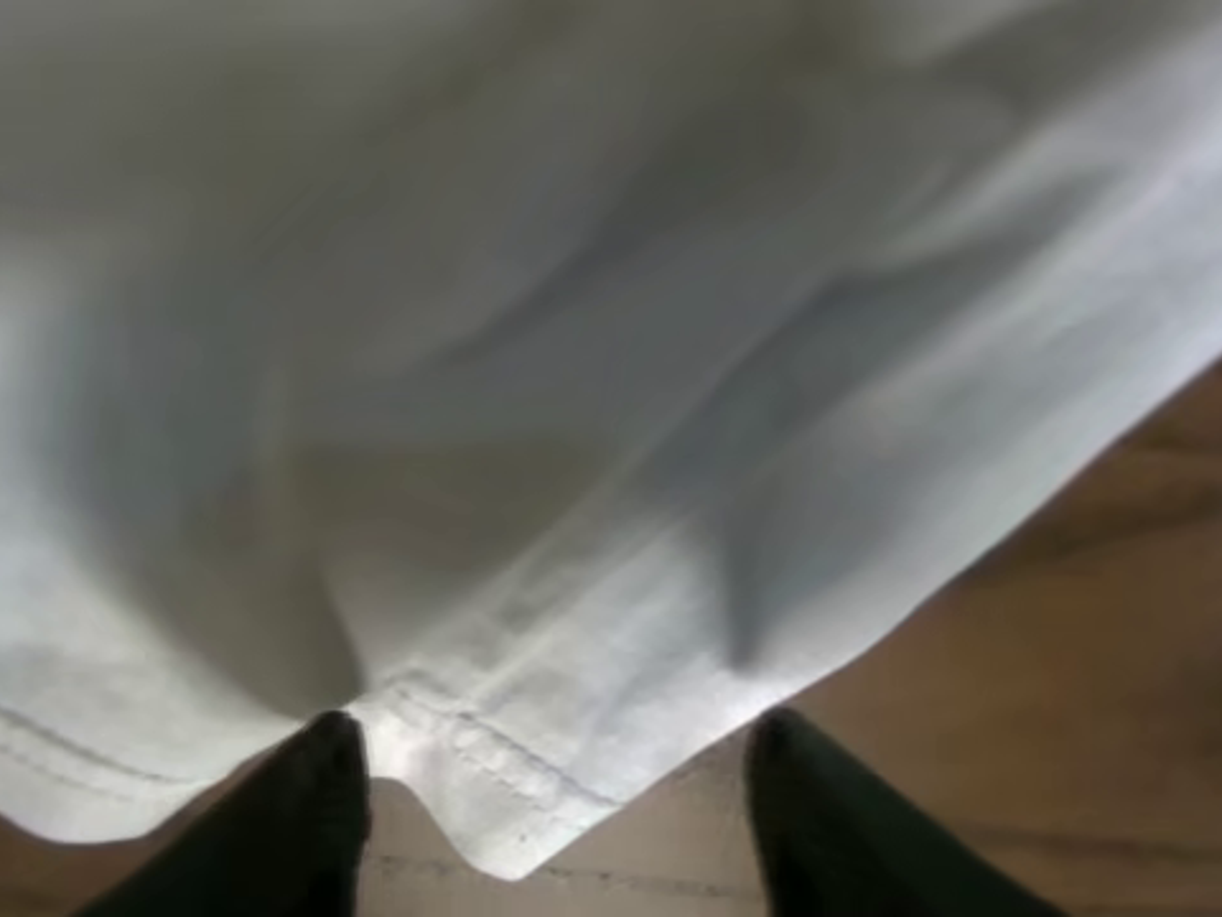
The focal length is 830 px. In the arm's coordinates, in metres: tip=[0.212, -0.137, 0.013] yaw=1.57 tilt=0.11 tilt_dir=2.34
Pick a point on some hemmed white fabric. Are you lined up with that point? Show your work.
Hemmed white fabric: at (446, 365)
Where the gripper would land: (540, 654)
Gap right in the image ≈ -0.011 m
Gap up in the image ≈ 0.039 m
Image right, in the arm's axes = (cos(yaw), sin(yaw)) = (cos(1.57), sin(1.57)) = (0.001, 1.000)
Image up, in the arm's axes = (-sin(yaw), cos(yaw)) = (-1.000, 0.001)
Move = gap right × image right + gap up × image up = -0.011 × (0.001, 1.000) + 0.039 × (-1.000, 0.001) = (-0.039, -0.011) m
New position = tip + move = (0.212, -0.137) + (-0.039, -0.011) = (0.173, -0.148) m
Distance to move = √((-0.039)² + (-0.011)²) = 0.041 m
Lined up (within 0.02 m)? 0.041 ≥ 0.02, so no
